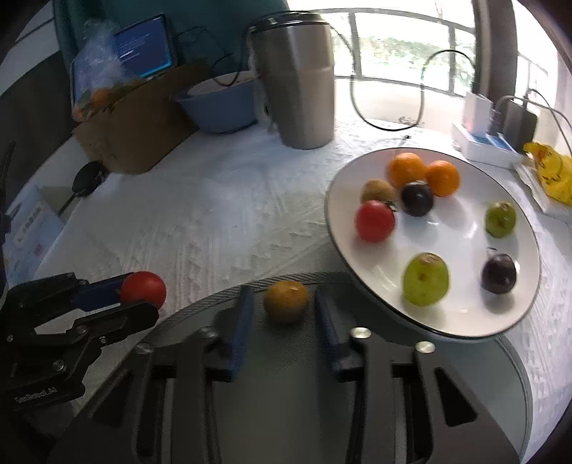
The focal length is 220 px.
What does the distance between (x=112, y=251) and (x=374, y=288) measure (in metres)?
0.253

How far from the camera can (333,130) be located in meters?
0.245

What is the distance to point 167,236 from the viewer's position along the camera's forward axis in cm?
18.9

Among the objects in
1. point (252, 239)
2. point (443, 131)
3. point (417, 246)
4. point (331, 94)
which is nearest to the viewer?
point (417, 246)

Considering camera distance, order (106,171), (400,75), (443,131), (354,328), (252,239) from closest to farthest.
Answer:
(354,328), (252,239), (443,131), (106,171), (400,75)

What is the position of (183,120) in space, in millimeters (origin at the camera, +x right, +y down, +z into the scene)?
(-176, -200, 326)

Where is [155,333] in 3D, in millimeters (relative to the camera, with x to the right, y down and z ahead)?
(-91, 72, 126)

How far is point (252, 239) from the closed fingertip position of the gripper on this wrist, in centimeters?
5.8

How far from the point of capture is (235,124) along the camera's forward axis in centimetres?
29.9

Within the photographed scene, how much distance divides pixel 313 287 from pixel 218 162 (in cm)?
20.2

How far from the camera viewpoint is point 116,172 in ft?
1.066

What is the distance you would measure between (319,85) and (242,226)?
6.38 inches

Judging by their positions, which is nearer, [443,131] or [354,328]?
[354,328]

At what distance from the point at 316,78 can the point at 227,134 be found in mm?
183

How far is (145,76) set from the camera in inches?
10.80

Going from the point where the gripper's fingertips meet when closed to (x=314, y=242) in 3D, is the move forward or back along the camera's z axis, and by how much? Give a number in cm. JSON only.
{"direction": "forward", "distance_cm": 3.0}

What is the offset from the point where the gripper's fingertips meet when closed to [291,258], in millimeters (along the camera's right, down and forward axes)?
(5, -18, 24)

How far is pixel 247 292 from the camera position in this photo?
0.110m

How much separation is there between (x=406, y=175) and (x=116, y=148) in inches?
15.23

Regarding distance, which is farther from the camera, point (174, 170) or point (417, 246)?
point (174, 170)

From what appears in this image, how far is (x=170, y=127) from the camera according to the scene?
0.999 ft

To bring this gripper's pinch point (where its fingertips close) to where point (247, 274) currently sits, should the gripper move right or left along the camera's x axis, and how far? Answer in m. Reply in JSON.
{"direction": "left", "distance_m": 0.026}

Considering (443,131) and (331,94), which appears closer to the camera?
(331,94)

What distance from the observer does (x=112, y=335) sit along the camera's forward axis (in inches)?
3.11

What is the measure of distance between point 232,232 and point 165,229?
0.253 ft

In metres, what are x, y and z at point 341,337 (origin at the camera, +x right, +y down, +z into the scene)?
(0.022, 0.040, 0.076)

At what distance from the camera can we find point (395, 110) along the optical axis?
0.311 meters
